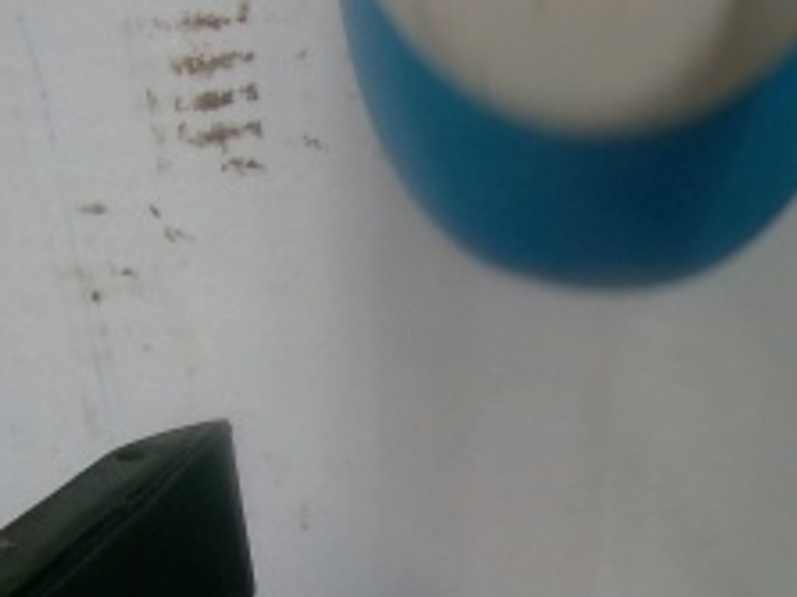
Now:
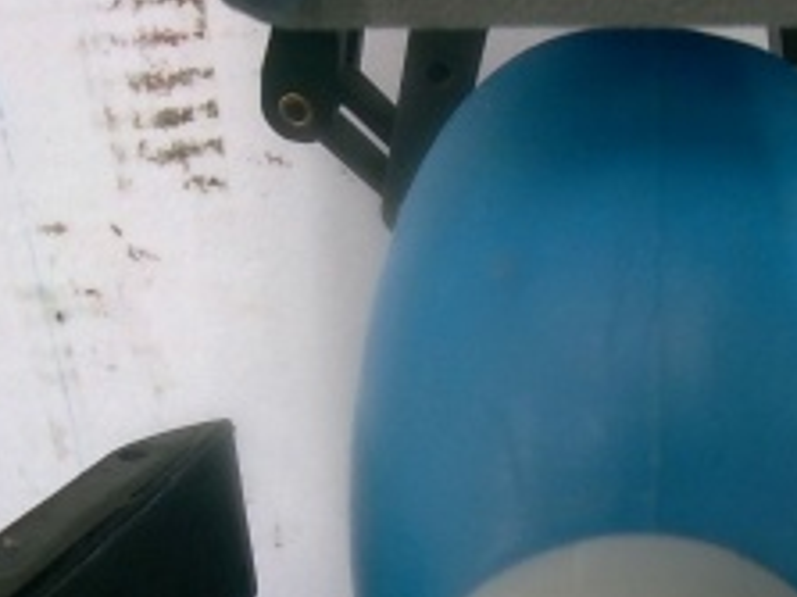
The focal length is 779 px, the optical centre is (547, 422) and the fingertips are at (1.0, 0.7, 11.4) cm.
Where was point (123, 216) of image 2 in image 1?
[161, 197]
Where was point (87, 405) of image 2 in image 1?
[120, 385]
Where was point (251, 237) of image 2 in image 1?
[287, 219]
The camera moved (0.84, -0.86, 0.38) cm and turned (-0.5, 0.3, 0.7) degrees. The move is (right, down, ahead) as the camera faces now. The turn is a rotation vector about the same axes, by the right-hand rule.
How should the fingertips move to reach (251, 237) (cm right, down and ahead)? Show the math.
Match in image 1: (287, 219)
Lens distortion: small
Corrected for the turn = (287, 219) rotated by (0.5, -0.3, -0.7) degrees = (279, 215)
Disparity in x = 279 - 251 = 28 px
Pixels from centre = 279 - 547 = -268 px
Depth = (focal length × move right - pixels from centre × move ahead) / disparity = (779 × 0.84 - (-268) × 0.38) / 28 = (654.36 - (-101.84)) / 28 = 756.2 / 28 = 27.0 cm
Right of the camera = (x - centre x) × depth / focal length = (251 - 547) × 27.0 / 779 = -10.3 cm
Down from the camera = (y - centre y) × depth / focal length = (237 - 422) × 27.0 / 779 = -6.4 cm
Offset = (right, down, depth) - fingertips = (-10.3, -6.4, 27.0) - (1.0, 0.7, 11.4) = (-11.3, -7.1, 15.6) cm
Would the fingertips close on that exact spot? no
